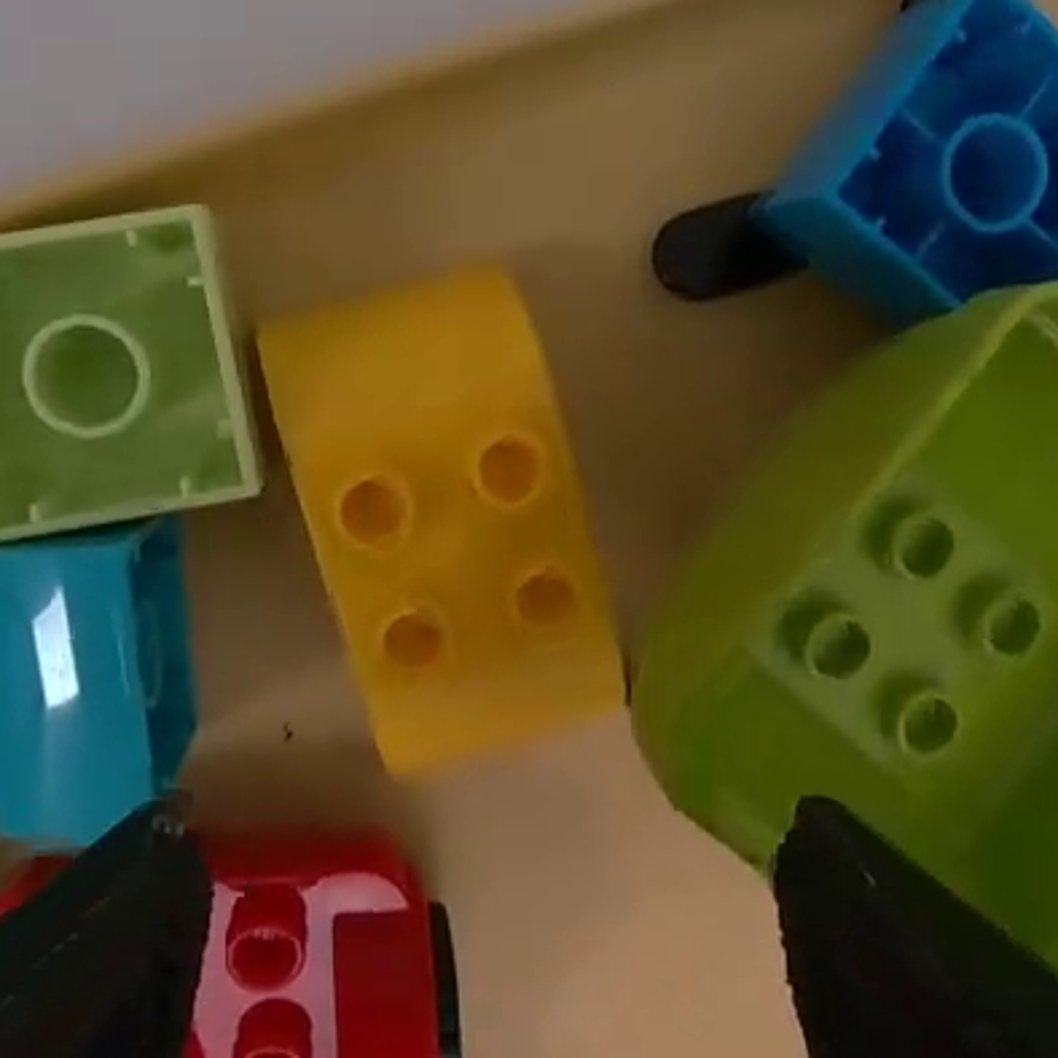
Give me the width of the yellow block near 455,519, please. Round it.
0.03 metres
Quick one: depth of the yellow block near 455,519? Round it.
0.12 metres
wondering how long the yellow block near 455,519 is
Round it.
0.06 metres
What's the distance between the pale green block near 84,371 and the yellow block near 455,519? Round it.
0.05 metres
